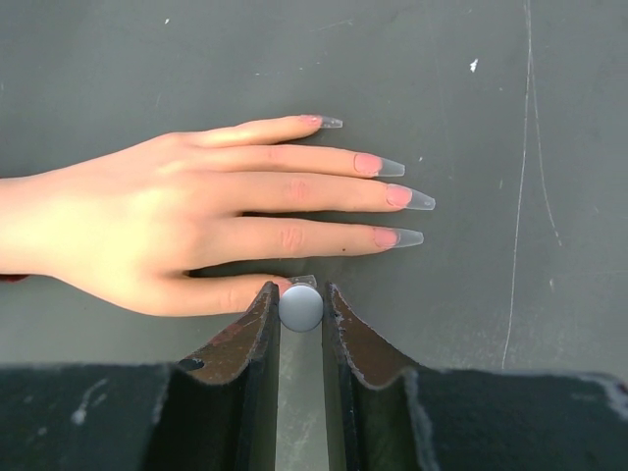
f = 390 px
> What distance is point <429, 195> from the camera at? In metres, please.
0.176
> Which one is less deep in the scene, point <89, 52> or point <392, 317>?
point <392, 317>
> From this vantage point, how far off is point <28, 334>? In metres, please.
0.204
> Order point <307, 329> and point <126, 187> by distance to the camera: which is closest?
point <307, 329>
> How much is the distance from point <429, 195> to point <307, 329>? In metres, please.
0.088
> distance camera point <288, 22>
In metres, please.
0.202
